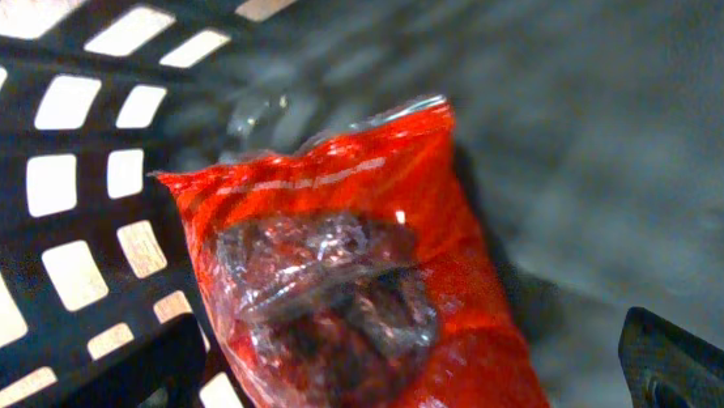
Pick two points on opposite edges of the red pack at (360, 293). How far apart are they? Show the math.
Real size ≈ 9.0 cm
Edges: (220, 341), (485, 252)
Apparent size = sqrt((485 - 220)^2 + (341 - 252)^2) = 280 px
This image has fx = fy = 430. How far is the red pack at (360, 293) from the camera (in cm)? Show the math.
Distance = focal length * real size / apparent size = 430 * 9.0 / 280 = 13.8 cm
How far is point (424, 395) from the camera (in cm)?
13.1
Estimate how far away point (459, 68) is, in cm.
14.0
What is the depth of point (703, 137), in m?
0.13
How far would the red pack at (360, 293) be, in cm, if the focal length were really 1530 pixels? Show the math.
Distance = focal length * real size / apparent size = 1530 * 9.0 / 280 = 49.2 cm
